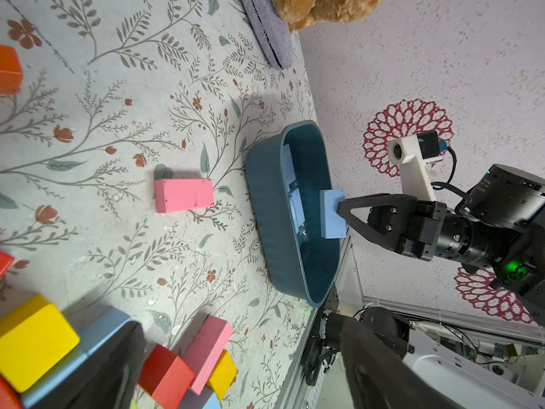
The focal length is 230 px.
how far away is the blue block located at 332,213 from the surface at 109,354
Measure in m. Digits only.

0.282

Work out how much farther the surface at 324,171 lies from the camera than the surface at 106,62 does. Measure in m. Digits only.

0.248

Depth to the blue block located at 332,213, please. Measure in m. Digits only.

0.317

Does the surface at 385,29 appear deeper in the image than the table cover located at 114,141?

yes

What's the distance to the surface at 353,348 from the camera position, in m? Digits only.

0.086

